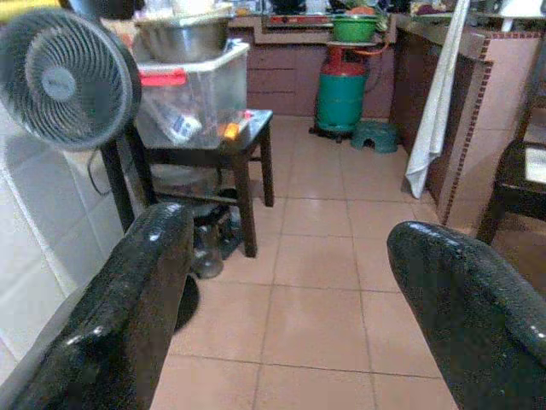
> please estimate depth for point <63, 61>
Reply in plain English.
Approximately 0.629 m.
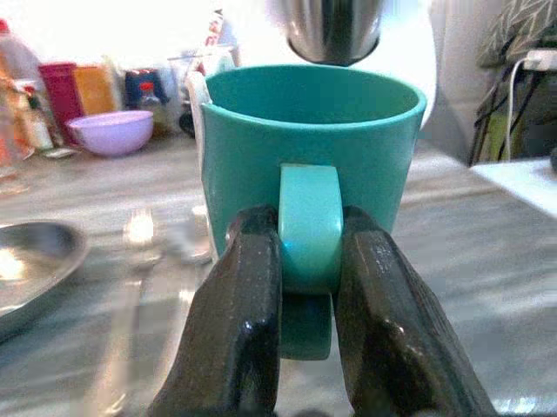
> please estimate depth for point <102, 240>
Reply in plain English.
Approximately 0.330 m.
